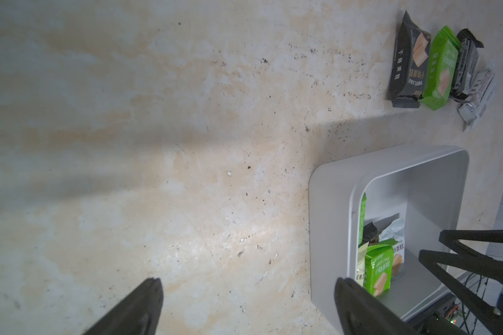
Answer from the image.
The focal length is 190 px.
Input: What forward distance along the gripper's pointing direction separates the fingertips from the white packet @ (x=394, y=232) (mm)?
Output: 138 mm
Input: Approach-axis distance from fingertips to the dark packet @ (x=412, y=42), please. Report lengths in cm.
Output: 18.0 cm
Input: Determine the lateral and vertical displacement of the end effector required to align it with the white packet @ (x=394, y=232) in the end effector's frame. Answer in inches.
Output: Right by 8.6 in, down by 4.1 in
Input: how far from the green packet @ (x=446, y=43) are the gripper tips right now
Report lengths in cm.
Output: 34.3 cm
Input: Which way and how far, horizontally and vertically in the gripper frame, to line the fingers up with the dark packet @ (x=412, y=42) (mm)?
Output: Right by 190 mm, up by 114 mm
